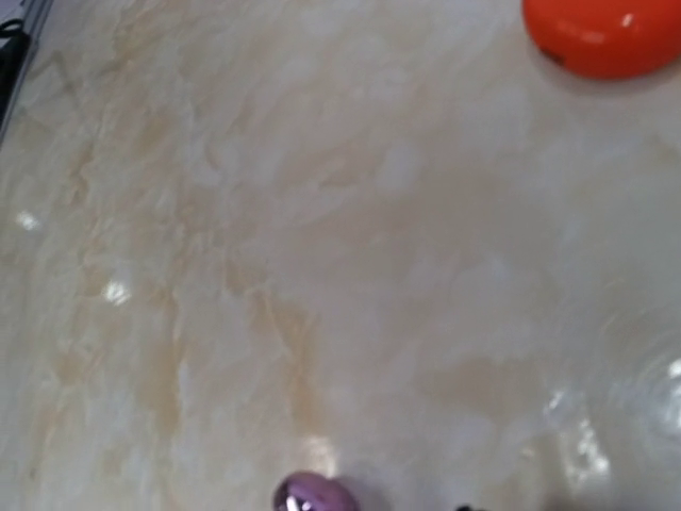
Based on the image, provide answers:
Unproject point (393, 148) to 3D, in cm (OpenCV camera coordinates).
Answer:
(1.7, -3.2, 16.0)

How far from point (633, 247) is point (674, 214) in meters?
0.012

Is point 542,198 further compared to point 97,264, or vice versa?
point 97,264

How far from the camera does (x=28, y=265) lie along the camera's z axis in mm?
251

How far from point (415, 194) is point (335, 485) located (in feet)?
0.260

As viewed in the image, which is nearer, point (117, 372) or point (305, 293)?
point (305, 293)

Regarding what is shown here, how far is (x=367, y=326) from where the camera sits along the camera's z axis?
14.0 centimetres

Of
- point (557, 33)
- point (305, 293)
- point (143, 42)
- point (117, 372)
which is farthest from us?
point (143, 42)

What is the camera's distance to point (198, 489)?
145mm

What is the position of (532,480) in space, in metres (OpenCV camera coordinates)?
(0.041, 0.047, 0.104)

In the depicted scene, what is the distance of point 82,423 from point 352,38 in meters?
0.172

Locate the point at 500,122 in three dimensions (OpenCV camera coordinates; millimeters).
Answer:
(46, -37, 144)

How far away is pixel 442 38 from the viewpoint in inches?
6.66

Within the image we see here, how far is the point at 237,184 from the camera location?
0.189 m

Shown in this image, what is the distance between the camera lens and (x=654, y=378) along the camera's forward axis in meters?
0.100

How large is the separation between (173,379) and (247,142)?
0.089 m

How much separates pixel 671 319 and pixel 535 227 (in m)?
0.039

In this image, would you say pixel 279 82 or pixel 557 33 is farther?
pixel 279 82

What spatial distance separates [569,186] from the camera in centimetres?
12.7

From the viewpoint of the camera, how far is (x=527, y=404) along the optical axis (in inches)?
4.38

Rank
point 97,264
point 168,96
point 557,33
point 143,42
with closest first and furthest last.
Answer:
point 557,33 < point 97,264 < point 168,96 < point 143,42

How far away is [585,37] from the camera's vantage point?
12.2cm

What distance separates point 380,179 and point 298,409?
0.069 meters
